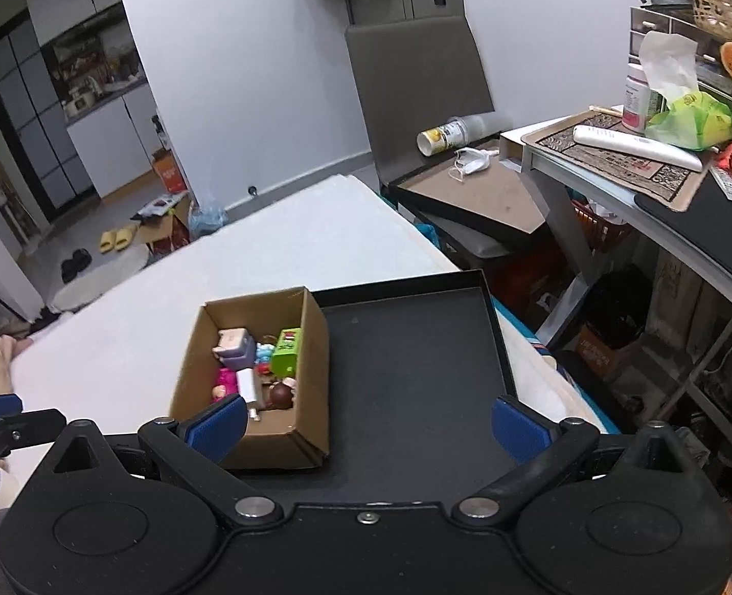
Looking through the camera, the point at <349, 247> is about 663mm away.
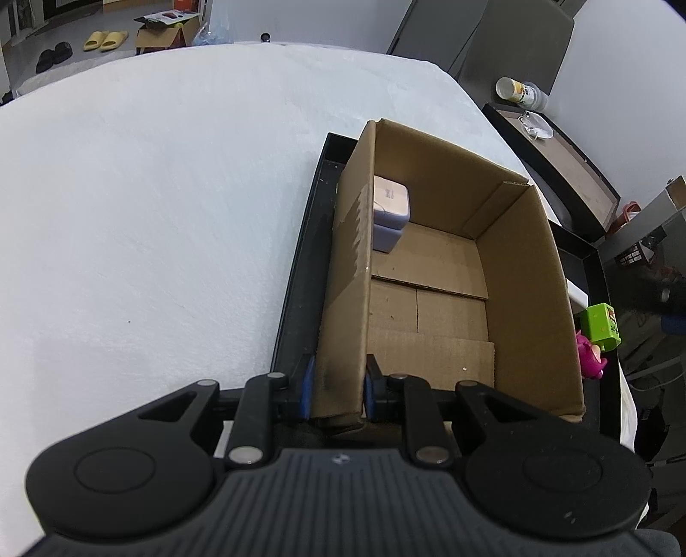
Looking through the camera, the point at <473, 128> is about 444mm away.
